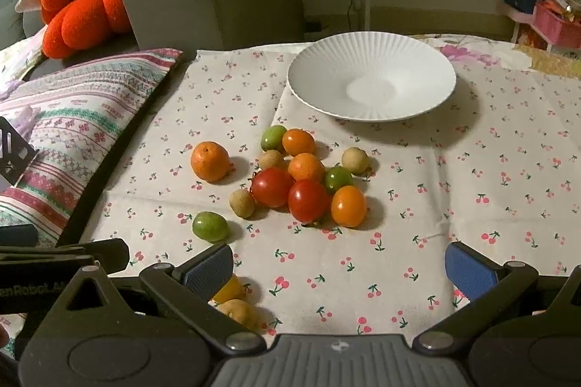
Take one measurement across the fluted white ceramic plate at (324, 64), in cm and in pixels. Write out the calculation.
Actual span ~ 21.0 cm
Edge pixels: (287, 77), (456, 77)
Span in the image = 456 - 287 = 169 px
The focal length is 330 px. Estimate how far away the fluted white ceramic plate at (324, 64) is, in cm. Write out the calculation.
Depth = focal length * actual span / span in the image = 330 * 21.0 / 169 = 41.0 cm
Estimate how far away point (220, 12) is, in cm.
47.7
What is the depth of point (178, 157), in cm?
36.5
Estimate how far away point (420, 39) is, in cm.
54.1
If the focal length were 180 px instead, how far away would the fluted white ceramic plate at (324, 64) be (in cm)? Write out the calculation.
Depth = focal length * actual span / span in the image = 180 * 21.0 / 169 = 22.4 cm
